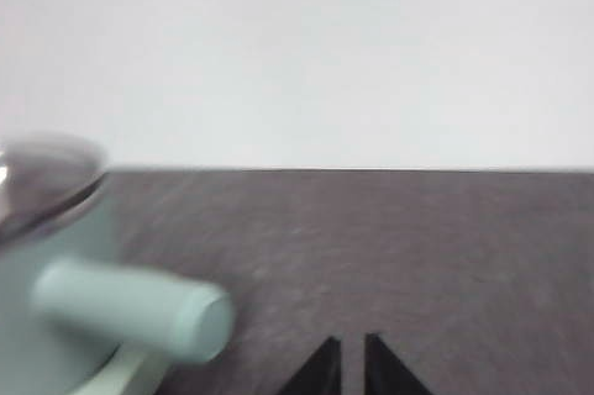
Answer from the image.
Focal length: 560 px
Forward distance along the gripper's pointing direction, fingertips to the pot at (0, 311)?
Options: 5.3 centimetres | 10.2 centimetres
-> 10.2 centimetres
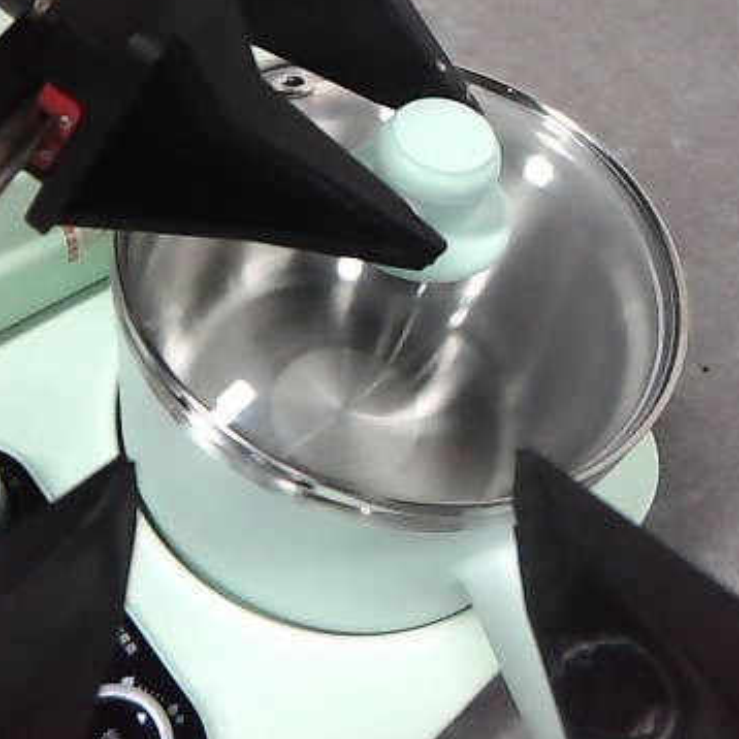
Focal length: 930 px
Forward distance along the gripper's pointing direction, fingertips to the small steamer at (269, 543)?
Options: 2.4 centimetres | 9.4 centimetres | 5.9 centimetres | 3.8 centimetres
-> 9.4 centimetres
